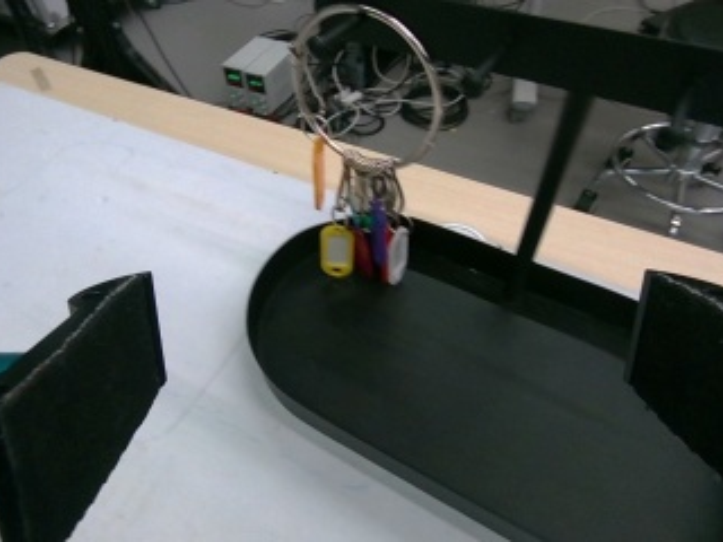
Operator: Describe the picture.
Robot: Between two dark gripper fingers, a big metal ring of colourful key tags hangs from a black stand over a black tray with a rounded end.
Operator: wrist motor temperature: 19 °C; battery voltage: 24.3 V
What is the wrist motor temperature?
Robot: The wrist motor temperature is 19 °C.
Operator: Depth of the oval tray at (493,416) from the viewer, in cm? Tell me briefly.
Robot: Estimated at 29 centimeters.
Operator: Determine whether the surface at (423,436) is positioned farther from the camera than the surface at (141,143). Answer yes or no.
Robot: No
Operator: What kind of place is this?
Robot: It looks like a lab or workshop, with a table and some equipment and cables on the floor behind it.
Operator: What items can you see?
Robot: A large metal ring with colourful tags, a black tray with a stand, two dark gripper fingers, a table, cables, a boxy device with green displays and the base of a stool.
